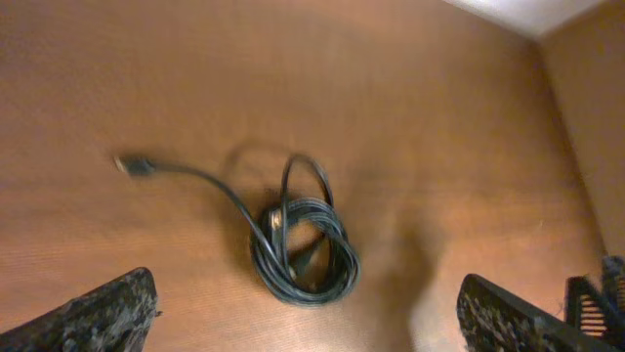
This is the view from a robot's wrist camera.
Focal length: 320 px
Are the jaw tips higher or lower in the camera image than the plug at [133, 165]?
lower
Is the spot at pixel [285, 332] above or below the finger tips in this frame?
below
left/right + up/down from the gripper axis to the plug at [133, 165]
15.4cm left, 3.8cm down
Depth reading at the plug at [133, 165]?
27.1cm
